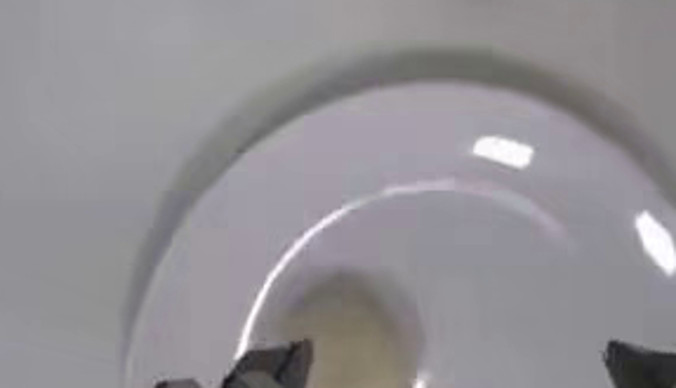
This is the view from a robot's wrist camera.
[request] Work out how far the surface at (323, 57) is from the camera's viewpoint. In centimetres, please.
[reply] 41.4 centimetres
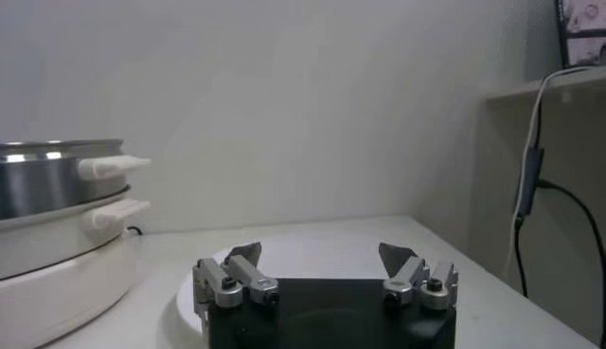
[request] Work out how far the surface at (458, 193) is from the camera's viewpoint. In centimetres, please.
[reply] 77.7 centimetres
